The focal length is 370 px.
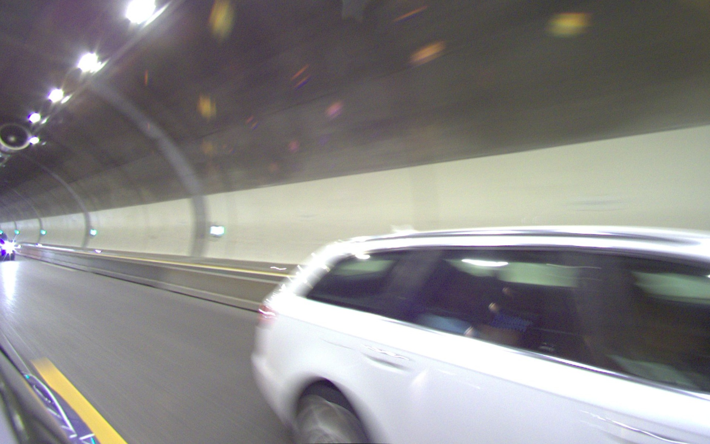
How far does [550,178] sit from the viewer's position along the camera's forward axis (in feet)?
26.9

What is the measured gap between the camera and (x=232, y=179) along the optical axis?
16.0 meters

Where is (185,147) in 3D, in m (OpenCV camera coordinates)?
(-7.42, -3.21, 16.66)

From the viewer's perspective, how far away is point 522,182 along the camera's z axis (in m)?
8.57

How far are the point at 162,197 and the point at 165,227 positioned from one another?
1730 mm

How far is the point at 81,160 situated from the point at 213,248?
1402 cm

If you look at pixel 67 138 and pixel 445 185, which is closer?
pixel 445 185

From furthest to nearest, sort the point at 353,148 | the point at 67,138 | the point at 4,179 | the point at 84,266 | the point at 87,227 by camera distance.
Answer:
the point at 4,179, the point at 87,227, the point at 67,138, the point at 84,266, the point at 353,148

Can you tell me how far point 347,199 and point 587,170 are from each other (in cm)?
669

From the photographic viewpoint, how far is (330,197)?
12.6 m

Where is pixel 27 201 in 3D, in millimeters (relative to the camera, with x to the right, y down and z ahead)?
(-37739, -2183, 43262)

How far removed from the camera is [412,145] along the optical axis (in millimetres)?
10073

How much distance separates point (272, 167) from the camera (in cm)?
1409

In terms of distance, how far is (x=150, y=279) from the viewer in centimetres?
937

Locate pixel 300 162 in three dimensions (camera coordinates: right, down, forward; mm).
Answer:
(-1710, -1993, 12960)

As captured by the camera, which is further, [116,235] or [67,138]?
[116,235]

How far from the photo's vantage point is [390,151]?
10.6 metres

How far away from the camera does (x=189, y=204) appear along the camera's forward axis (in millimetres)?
19237

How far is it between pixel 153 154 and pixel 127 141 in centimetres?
157

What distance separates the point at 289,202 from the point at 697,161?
1132 cm

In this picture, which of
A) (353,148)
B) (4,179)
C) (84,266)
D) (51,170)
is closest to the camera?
(353,148)

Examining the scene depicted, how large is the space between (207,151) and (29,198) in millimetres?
39976
